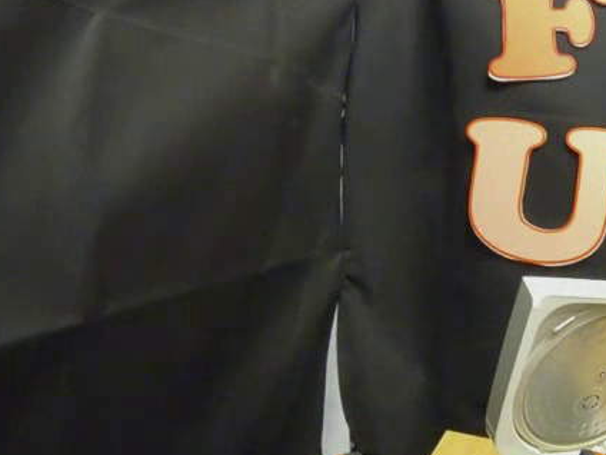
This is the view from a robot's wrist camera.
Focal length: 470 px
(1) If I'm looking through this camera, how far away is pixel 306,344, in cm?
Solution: around 90.6cm
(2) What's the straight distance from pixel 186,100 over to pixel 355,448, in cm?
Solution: around 95.1cm
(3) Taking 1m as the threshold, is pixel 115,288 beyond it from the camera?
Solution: nope
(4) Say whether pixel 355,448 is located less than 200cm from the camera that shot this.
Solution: yep
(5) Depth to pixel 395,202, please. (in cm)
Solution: around 93.7cm
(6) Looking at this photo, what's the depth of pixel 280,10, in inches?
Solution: around 29.7in
